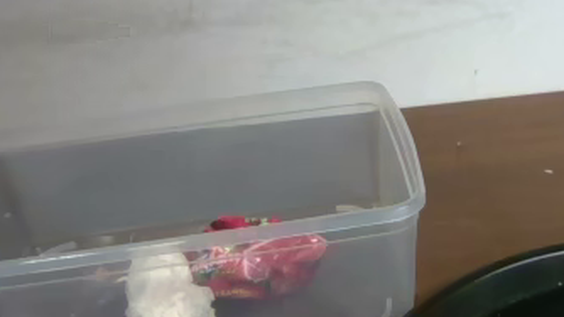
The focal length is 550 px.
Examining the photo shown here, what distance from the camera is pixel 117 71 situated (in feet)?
2.03

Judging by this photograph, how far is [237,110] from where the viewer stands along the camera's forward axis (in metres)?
0.43

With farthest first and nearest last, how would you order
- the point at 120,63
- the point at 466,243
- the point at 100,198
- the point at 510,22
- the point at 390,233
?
the point at 120,63
the point at 510,22
the point at 100,198
the point at 466,243
the point at 390,233

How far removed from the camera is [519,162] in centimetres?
46.6

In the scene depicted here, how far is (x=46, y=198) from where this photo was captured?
0.46m

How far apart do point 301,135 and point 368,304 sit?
0.557 feet

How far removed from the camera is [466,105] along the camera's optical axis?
23.21 inches

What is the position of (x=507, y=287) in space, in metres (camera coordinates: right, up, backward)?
(0.135, -0.078, -0.310)

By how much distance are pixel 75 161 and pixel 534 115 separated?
43.1 centimetres

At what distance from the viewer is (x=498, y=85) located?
58.9 centimetres

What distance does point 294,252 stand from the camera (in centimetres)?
27.1

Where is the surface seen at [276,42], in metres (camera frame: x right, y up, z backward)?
(-0.004, 0.121, -0.591)

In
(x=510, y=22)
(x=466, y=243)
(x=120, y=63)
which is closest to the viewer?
(x=466, y=243)

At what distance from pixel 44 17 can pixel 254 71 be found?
211 mm

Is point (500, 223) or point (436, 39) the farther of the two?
point (436, 39)

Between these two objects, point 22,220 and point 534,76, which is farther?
point 534,76

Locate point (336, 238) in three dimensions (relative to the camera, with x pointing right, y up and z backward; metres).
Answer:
(0.027, -0.039, -0.266)

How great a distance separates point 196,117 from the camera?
43.6 centimetres

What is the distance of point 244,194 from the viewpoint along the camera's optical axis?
0.46m

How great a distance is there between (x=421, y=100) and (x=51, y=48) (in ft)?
1.29

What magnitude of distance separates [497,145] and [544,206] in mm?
108

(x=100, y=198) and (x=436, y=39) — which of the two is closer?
(x=100, y=198)

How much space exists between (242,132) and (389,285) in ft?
0.62
